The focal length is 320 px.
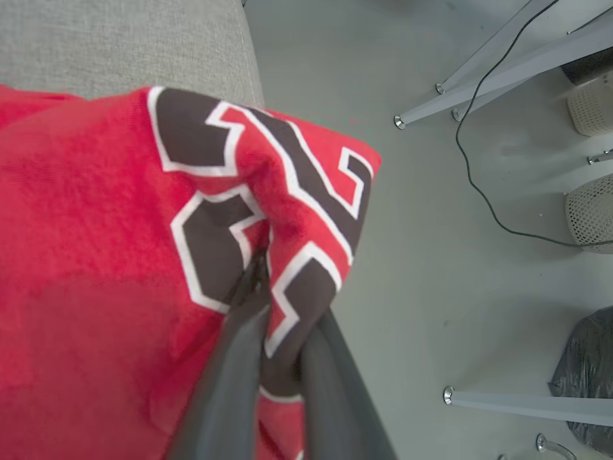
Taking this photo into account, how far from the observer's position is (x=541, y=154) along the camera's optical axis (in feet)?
4.539

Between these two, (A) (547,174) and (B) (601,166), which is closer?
(A) (547,174)

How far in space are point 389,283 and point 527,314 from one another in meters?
0.656

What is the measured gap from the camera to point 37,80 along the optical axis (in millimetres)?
124

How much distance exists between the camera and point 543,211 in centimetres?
132.2

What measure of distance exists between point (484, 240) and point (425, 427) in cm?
62.6

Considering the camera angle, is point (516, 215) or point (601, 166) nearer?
point (516, 215)

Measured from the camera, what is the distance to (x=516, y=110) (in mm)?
1357

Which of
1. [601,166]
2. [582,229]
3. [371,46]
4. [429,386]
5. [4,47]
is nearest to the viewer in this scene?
[4,47]

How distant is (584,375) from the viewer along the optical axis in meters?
1.097

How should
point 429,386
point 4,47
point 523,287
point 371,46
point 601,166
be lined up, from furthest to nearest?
1. point 601,166
2. point 523,287
3. point 371,46
4. point 429,386
5. point 4,47

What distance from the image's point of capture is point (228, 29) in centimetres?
20.5

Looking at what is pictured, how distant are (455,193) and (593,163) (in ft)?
3.390

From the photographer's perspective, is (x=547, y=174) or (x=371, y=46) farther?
(x=547, y=174)

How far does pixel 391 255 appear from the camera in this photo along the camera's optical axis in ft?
2.903

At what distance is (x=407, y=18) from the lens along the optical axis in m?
1.151

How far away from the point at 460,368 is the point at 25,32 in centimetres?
113.8

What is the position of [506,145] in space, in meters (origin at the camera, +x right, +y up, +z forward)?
(0.752, 0.322, 1.271)

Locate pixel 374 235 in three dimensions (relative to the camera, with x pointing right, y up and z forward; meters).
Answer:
(0.176, -0.014, 0.857)

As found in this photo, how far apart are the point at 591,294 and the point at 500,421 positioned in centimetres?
67.0

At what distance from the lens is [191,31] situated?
182mm

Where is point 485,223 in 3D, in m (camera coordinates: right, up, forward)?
(0.604, 0.023, 1.140)

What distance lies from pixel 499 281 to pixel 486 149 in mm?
476
